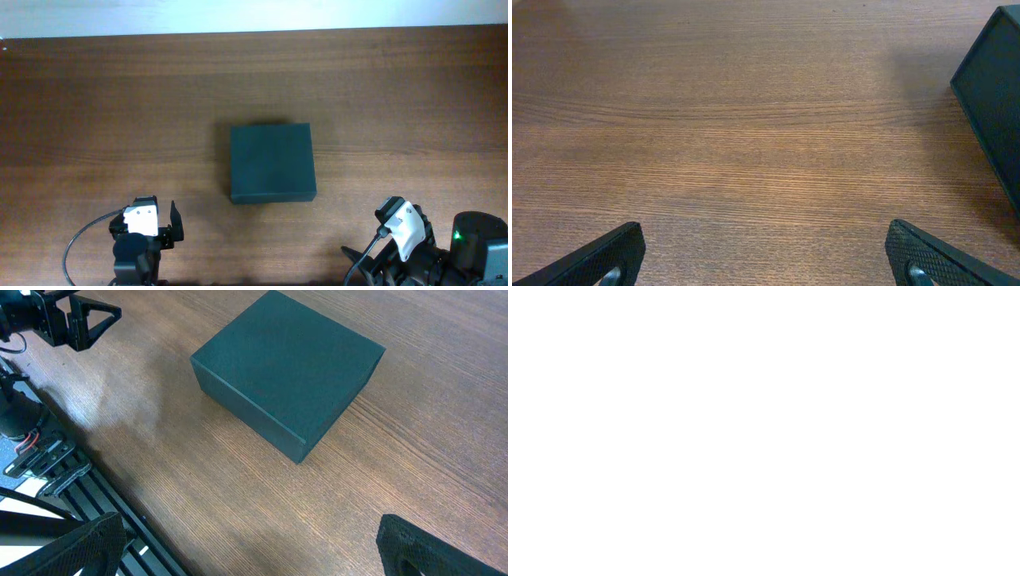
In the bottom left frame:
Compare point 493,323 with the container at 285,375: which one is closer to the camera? Should be the container at 285,375.
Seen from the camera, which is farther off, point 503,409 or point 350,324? That's point 350,324.
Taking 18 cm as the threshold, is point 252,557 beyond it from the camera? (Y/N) Y
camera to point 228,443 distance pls Maybe 40.5 cm.
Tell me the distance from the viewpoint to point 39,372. Approximately 49.1 cm.
